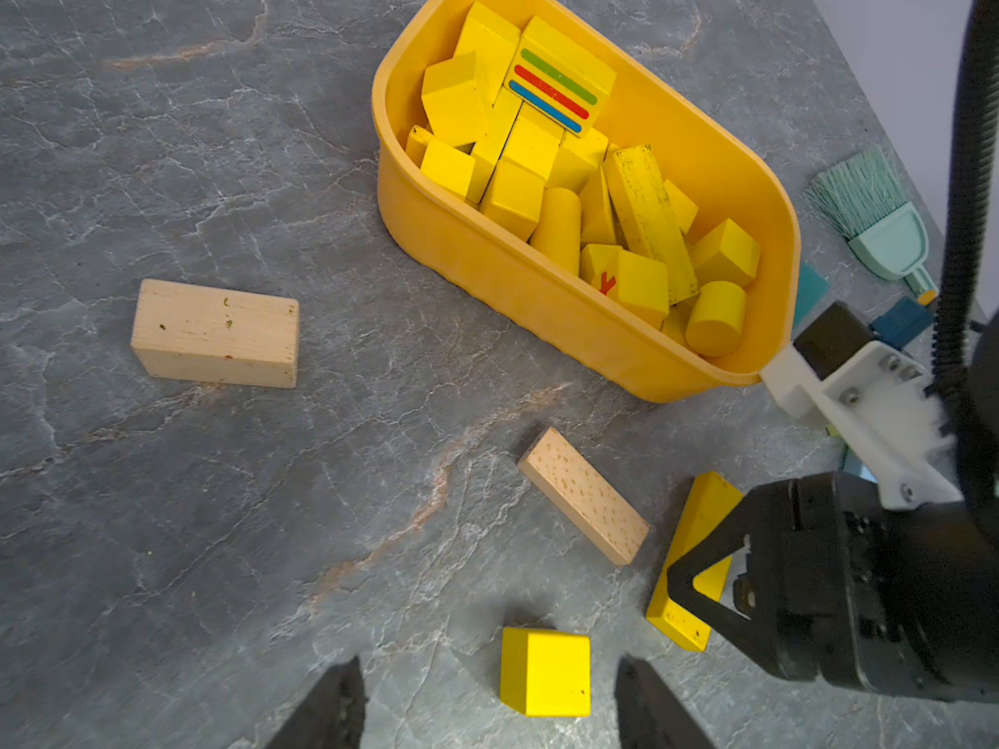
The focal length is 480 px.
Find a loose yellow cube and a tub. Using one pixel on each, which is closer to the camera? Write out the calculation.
Loose yellow cube: at (544, 673), depth ≈ 20.1 cm
Tub: at (530, 297), depth ≈ 24.3 cm
Compare the depths: 20.1 < 24.3
Answer: loose yellow cube
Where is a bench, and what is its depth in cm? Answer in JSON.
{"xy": [13, 517], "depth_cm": 18.1}
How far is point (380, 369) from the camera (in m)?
0.25
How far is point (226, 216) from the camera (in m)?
0.24
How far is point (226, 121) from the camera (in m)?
0.26
